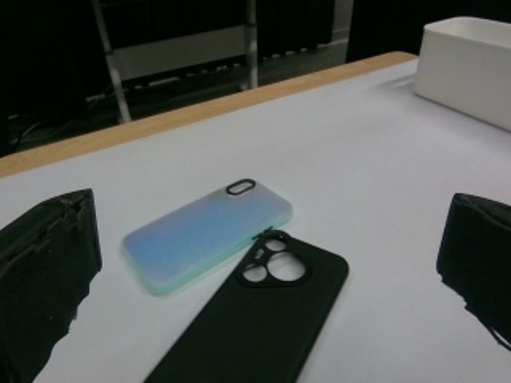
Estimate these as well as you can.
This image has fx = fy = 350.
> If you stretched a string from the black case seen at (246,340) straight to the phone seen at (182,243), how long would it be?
approx. 10.2 centimetres
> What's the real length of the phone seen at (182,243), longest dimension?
approx. 14.4 centimetres
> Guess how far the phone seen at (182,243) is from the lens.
approx. 29.3 centimetres
